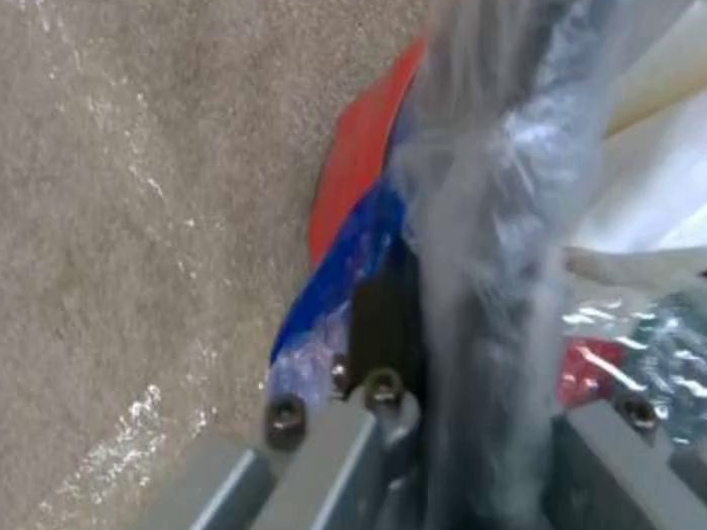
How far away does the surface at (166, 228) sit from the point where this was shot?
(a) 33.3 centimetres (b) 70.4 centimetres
a
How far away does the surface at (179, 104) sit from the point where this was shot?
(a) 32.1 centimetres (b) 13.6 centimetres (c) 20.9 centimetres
a
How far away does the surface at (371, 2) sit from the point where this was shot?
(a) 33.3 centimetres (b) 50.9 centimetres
a
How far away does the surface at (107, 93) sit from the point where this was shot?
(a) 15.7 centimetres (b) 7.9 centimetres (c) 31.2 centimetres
c
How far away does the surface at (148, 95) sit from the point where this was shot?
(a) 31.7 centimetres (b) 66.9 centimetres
a
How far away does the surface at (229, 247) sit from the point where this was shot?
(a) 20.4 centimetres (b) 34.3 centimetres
b
